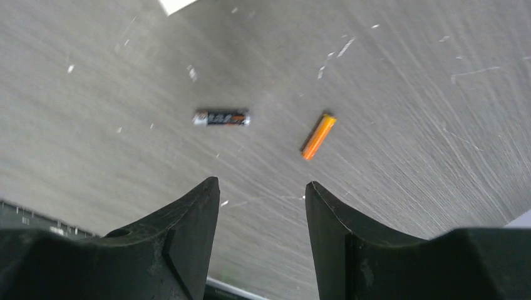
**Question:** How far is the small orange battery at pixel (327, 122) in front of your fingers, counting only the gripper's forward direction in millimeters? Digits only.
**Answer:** 79

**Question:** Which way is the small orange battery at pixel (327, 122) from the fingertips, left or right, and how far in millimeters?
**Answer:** 52 to the right

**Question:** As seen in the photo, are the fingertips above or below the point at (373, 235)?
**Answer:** above

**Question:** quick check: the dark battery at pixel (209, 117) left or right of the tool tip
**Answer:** left

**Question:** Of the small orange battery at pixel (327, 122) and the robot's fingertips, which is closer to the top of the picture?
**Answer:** the small orange battery at pixel (327, 122)

